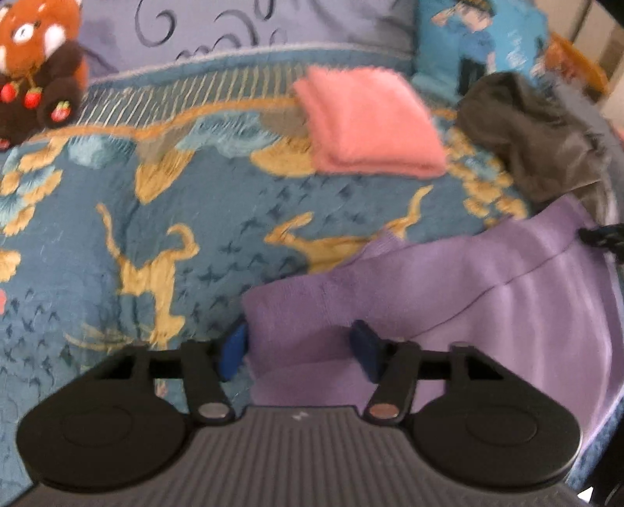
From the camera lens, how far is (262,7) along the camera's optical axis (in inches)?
13.41

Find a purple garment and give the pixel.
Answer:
(449, 296)

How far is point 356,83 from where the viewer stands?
278mm

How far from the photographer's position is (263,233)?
0.23 m

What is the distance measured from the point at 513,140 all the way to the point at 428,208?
21.7 centimetres

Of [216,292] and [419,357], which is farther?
[216,292]

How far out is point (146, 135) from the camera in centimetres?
31.3

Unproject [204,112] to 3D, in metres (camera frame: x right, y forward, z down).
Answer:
(-0.116, 0.308, -0.173)

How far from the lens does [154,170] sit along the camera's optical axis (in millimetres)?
286

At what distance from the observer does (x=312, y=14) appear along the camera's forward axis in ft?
1.19

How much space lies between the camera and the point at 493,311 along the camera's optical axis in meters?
0.17

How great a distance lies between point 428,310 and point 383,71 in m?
0.28

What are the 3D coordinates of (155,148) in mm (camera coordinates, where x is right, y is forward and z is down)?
(-174, 301, -129)

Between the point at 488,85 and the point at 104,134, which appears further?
the point at 488,85

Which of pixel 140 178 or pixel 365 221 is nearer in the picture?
pixel 365 221

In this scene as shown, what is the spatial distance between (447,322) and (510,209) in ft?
0.72

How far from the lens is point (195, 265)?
0.703 feet

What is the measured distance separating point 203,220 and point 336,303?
0.438 feet

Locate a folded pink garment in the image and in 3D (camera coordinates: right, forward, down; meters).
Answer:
(367, 121), at (0.064, 0.249, -0.127)
